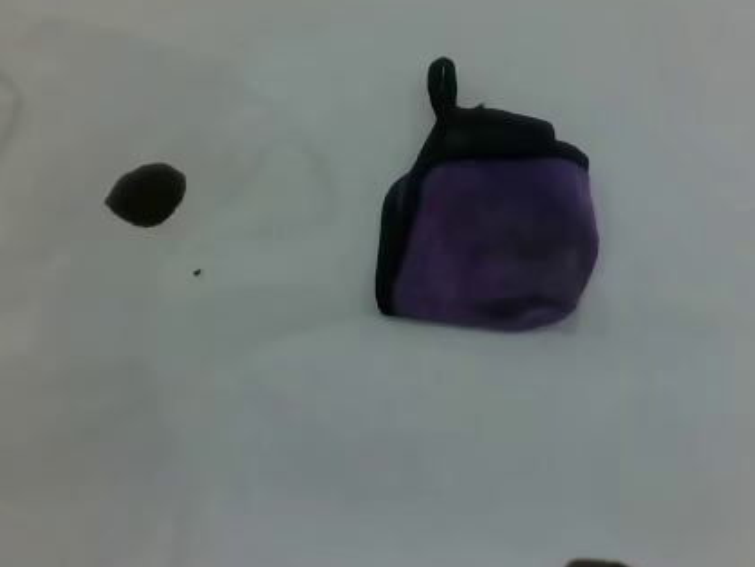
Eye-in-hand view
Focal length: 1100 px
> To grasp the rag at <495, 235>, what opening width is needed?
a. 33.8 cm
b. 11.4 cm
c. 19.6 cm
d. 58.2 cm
b. 11.4 cm
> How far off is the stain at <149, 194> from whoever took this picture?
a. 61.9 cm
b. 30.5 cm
a. 61.9 cm
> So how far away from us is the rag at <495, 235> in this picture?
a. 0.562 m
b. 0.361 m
a. 0.562 m
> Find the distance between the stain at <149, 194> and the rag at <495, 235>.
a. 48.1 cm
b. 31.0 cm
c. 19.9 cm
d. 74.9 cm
c. 19.9 cm
